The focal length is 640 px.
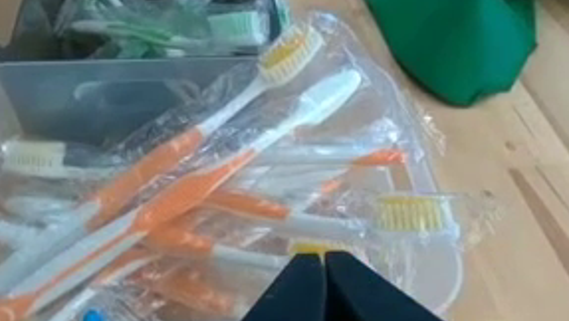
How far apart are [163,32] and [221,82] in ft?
0.172

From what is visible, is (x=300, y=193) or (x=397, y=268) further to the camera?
(x=300, y=193)

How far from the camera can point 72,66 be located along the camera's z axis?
0.914 ft

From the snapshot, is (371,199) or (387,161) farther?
(387,161)

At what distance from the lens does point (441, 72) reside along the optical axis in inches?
16.04

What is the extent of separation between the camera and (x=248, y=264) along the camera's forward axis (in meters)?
0.233

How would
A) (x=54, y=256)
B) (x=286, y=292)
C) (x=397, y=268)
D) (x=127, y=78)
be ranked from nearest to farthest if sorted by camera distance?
(x=286, y=292) < (x=397, y=268) < (x=54, y=256) < (x=127, y=78)

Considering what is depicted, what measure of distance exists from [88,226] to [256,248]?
0.070 meters

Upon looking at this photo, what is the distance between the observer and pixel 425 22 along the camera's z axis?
1.400ft

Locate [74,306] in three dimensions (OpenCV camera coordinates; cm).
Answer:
(-8.0, 5.5, 24.1)

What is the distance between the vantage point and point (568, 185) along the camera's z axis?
14.26 inches

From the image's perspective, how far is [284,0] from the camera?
0.470 meters

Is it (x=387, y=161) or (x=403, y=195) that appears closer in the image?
(x=403, y=195)

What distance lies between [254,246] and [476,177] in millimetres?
173

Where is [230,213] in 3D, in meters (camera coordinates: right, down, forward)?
(-0.021, 0.021, 0.253)

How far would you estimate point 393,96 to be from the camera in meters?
0.275

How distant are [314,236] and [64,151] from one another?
13.3 cm

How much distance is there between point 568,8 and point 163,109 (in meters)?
0.346

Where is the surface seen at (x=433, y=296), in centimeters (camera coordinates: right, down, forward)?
(4.8, 4.4, 20.7)

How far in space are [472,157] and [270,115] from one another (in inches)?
6.22

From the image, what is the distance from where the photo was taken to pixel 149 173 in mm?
261

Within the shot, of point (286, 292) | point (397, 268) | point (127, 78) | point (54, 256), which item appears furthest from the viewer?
point (127, 78)

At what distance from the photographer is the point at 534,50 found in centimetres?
44.9
